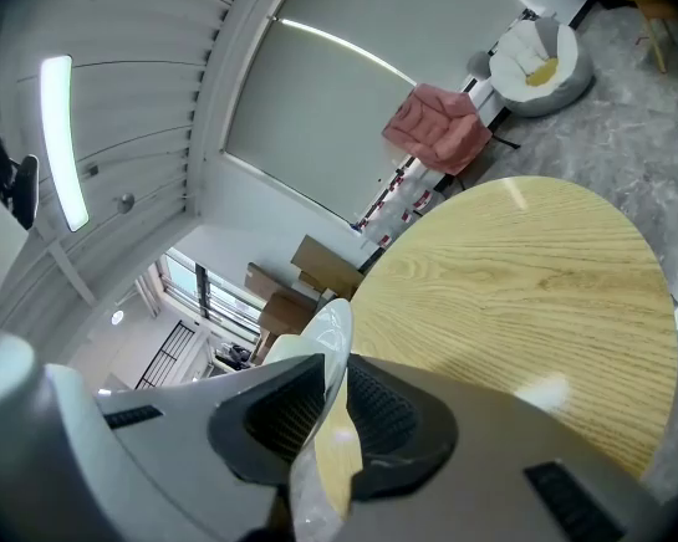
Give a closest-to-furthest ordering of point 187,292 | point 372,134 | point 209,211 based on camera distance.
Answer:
point 372,134, point 209,211, point 187,292

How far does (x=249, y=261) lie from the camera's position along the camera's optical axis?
3.004 meters

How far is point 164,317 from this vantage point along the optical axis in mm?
5868

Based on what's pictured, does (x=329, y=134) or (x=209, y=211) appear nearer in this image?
(x=329, y=134)

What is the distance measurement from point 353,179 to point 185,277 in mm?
5397

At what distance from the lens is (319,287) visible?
2.998 meters

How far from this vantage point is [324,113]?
1.605m

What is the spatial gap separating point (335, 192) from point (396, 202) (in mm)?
787

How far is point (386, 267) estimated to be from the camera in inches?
18.18

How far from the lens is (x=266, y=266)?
299.8 centimetres

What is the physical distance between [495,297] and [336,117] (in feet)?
7.091

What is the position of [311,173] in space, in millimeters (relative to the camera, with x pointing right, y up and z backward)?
(-324, 1161, -2074)

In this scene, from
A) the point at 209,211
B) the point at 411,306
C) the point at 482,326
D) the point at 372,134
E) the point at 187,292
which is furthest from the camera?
the point at 187,292

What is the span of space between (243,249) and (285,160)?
5.140 feet

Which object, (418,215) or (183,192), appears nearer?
(418,215)

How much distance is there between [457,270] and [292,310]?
2825 mm

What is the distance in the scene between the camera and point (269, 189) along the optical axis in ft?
7.032

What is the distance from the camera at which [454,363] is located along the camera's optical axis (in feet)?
0.579

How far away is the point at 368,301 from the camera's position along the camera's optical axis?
0.446 metres

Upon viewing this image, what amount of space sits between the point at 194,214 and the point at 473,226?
3.409 metres

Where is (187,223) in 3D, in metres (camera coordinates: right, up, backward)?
(-2.330, 0.729, -2.379)

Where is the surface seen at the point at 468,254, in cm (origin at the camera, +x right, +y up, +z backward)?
(18.6, 2.4, -24.1)

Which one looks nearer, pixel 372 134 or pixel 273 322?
pixel 372 134
